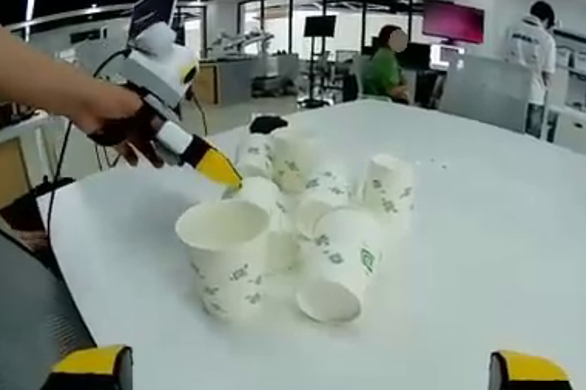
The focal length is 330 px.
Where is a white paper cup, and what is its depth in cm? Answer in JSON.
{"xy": [343, 255], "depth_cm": 24.9}
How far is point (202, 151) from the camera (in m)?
0.309
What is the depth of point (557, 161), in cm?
71.1
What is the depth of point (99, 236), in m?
0.357
